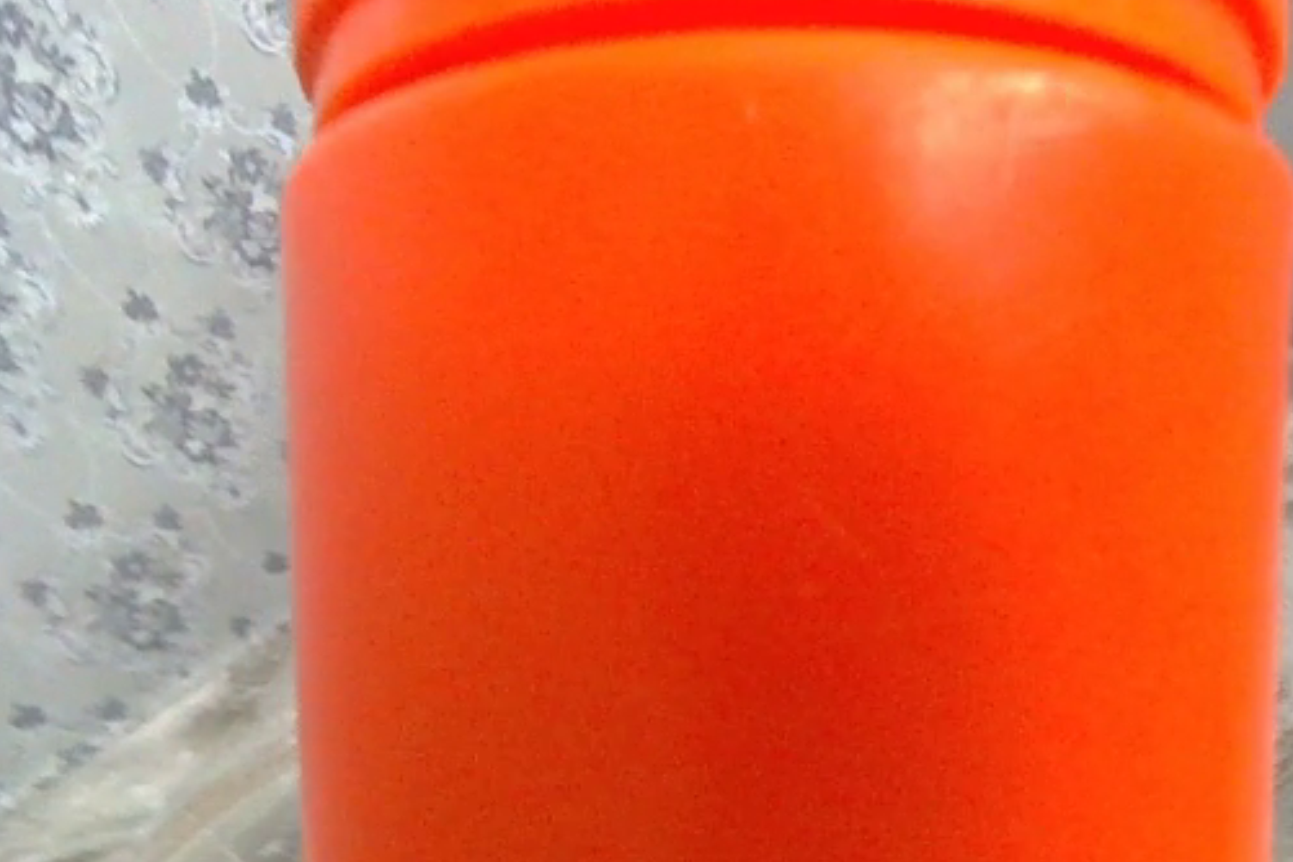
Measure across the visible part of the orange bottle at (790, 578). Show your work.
Real size ≈ 5.2 cm
Edge pixels: (300, 578), (1273, 578)
Apparent size = 1273 − 300 = 973 px
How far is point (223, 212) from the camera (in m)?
0.411
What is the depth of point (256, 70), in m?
0.403
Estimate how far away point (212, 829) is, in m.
0.375
